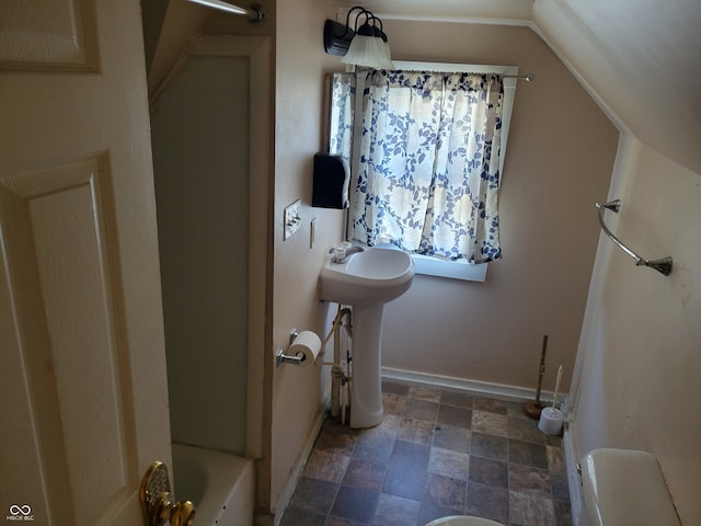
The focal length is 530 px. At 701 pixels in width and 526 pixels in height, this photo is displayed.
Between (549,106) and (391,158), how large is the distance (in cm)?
80

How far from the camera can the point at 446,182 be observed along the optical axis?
8.99 ft

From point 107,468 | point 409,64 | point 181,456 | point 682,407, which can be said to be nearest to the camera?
point 107,468

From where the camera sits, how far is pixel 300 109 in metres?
1.92

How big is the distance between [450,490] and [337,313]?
95 centimetres

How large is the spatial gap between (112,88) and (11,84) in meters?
0.16

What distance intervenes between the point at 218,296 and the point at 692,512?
4.81ft

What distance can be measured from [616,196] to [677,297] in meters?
1.17

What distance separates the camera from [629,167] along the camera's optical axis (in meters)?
2.29

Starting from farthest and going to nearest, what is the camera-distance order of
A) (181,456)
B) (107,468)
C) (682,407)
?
1. (181,456)
2. (682,407)
3. (107,468)

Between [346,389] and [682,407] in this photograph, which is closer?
[682,407]

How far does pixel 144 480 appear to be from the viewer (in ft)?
2.82

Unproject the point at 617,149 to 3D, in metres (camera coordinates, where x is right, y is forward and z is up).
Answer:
(1.27, 2.53, 0.54)

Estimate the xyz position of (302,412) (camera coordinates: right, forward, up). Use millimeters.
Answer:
(-218, 2438, -684)

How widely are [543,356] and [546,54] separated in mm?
1542

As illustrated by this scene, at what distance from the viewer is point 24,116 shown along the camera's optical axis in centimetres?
57

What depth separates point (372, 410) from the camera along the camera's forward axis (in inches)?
108

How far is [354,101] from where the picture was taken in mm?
2666

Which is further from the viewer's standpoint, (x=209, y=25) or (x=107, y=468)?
(x=209, y=25)

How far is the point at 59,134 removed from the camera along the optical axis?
0.62 metres

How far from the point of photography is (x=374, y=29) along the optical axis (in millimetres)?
2102

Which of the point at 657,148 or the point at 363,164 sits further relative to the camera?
the point at 363,164

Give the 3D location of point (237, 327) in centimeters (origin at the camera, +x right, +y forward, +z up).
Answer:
(-40, 189, -23)
